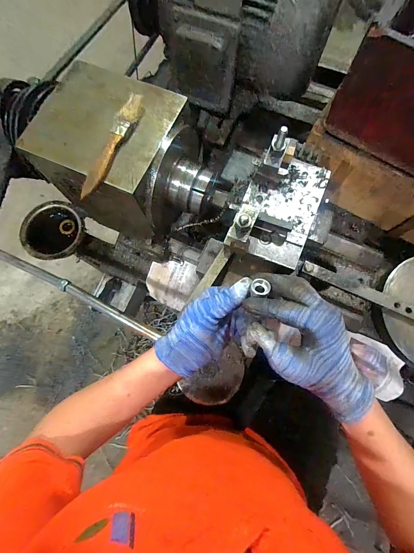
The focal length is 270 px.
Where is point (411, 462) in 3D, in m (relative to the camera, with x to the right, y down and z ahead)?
(0.203, 0.184, 0.265)

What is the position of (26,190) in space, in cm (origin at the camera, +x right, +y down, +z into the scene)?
(-72.3, -34.5, 107.4)

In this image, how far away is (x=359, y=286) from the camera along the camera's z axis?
16.60 inches

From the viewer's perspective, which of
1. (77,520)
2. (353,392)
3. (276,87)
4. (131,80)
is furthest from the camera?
(276,87)

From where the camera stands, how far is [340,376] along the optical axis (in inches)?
9.47

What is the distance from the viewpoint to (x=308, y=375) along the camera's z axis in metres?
0.234

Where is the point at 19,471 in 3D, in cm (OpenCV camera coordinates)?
(-17.7, 18.3, 25.3)

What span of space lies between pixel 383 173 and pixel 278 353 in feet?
1.427

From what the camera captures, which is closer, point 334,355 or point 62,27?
point 334,355

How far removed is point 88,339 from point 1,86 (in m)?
1.110

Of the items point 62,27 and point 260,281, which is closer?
point 260,281

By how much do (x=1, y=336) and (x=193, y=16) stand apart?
1.520 m

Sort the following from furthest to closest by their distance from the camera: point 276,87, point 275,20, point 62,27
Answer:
1. point 62,27
2. point 276,87
3. point 275,20

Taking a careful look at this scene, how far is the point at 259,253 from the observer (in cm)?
39.8

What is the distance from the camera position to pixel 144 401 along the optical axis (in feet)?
1.049

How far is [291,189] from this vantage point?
42.0cm

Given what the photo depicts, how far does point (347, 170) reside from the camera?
51.0 cm

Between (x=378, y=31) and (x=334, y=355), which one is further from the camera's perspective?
(x=378, y=31)

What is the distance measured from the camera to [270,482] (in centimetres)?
29.6

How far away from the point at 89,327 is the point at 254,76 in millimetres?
1187

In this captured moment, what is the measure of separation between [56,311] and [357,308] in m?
1.344

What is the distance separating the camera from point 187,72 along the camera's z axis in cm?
49.4

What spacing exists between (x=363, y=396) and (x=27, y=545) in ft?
0.942
